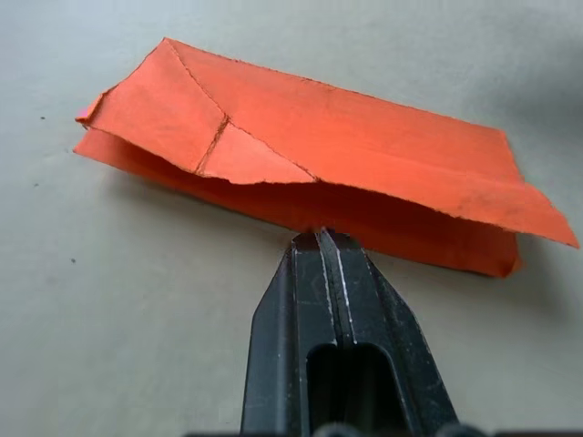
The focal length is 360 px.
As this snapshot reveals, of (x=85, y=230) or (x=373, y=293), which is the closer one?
(x=373, y=293)

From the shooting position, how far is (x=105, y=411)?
8.2cm

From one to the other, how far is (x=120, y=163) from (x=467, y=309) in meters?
0.113

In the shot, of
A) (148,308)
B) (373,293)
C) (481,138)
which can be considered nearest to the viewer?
(373,293)

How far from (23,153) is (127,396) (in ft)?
0.285

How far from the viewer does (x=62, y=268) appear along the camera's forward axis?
3.88 inches

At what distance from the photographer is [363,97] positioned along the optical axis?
5.65 inches

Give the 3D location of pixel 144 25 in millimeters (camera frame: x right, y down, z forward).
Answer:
(-66, -86, 158)

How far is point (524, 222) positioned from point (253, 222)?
76 mm

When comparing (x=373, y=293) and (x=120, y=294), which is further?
(x=120, y=294)

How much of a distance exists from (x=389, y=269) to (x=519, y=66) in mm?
148

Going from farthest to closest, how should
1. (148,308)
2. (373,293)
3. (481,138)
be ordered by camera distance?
(481,138), (148,308), (373,293)

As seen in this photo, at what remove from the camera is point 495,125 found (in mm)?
153

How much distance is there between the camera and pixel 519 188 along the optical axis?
0.353 ft

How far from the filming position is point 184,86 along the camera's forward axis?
12.7cm

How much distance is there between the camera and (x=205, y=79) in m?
0.135

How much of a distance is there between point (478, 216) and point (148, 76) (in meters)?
0.116

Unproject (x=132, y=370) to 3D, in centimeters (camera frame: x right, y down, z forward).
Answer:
(-3.9, 3.7, 8.7)

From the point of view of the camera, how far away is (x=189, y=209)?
0.362 feet

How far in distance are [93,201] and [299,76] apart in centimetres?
9.1

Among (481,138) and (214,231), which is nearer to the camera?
(214,231)

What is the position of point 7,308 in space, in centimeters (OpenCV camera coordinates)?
(-7.3, 2.3, 9.1)

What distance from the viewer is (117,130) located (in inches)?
4.26
